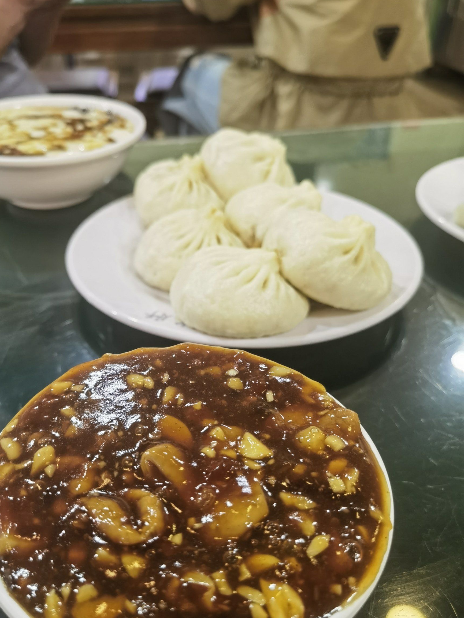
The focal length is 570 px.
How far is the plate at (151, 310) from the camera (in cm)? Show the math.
Edge pixels: (67, 276), (422, 267)
Real size ≈ 21.0 cm
Size in pixels = √((422 - 67)² + (276 - 267)²) = 355 px
Distance from the camera = focal length × real size / size in pixels = 570 × 21.0 / 355 = 33.7 cm
